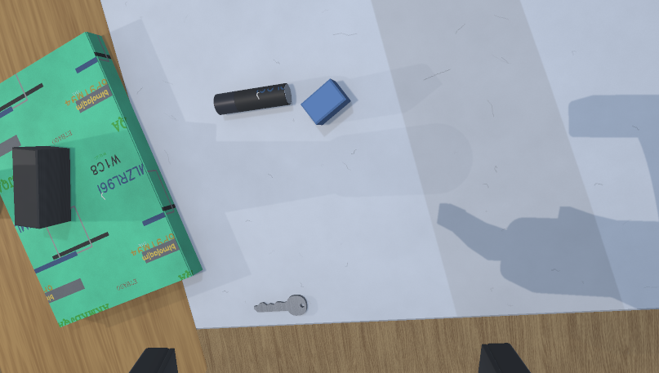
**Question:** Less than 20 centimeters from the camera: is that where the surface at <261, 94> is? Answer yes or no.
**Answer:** no

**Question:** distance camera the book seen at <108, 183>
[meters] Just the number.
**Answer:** 0.409

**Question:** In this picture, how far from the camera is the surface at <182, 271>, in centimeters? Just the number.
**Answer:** 40.2

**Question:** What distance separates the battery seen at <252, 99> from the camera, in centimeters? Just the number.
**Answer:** 36.7

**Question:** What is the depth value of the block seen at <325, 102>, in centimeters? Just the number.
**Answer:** 34.7

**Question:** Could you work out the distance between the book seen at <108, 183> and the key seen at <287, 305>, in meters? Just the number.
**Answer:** 0.202

